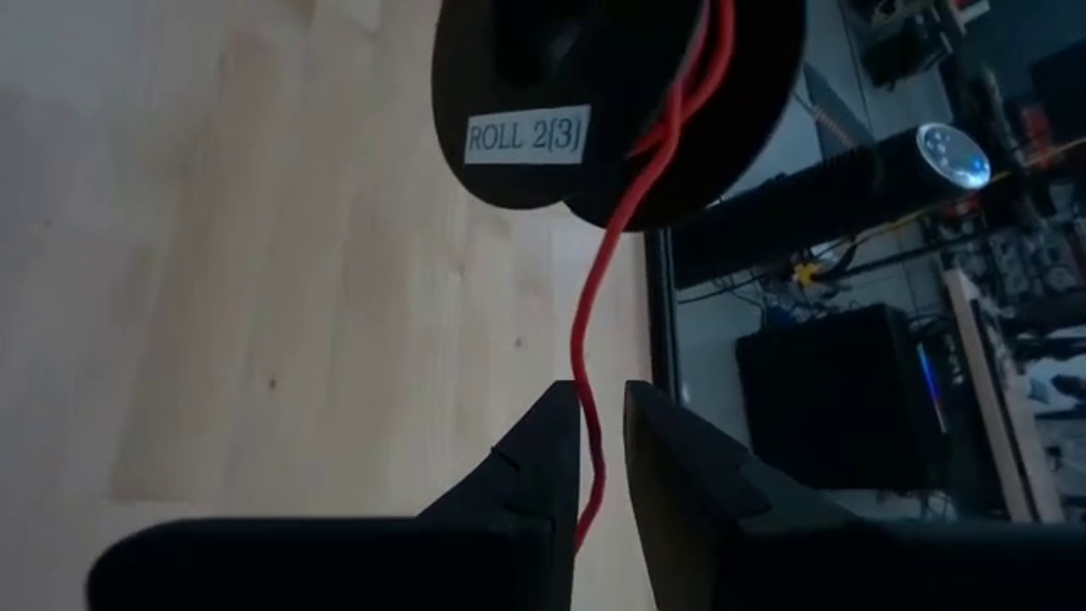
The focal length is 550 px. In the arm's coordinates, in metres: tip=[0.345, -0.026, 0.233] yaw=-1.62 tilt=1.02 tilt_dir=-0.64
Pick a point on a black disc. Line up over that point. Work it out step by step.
Black disc: pixel (730, 129)
Where the gripper would land: (246, 492)
Offset right in the picture ≈ -0.003 m
Offset up in the picture ≈ 0.043 m
Picture right, in the arm's axes = (cos(yaw), sin(yaw)) = (cos(-1.62), sin(-1.62)) = (-0.049, -0.999)
Picture up, in the arm's axes = (-sin(yaw), cos(yaw)) = (0.999, -0.049)
Move = offset right × picture right + offset up × picture up = -0.003 × (-0.049, -0.999) + 0.043 × (0.999, -0.049) = (0.043, 0.001) m
New position = tip + move = (0.345, -0.026) + (0.043, 0.001) = (0.388, -0.025) m
Distance to move = √(0.043² + 0.001²) = 0.043 m
Lined up to begin with (within 0.02 m)? 0.043 ≥ 0.02, so no
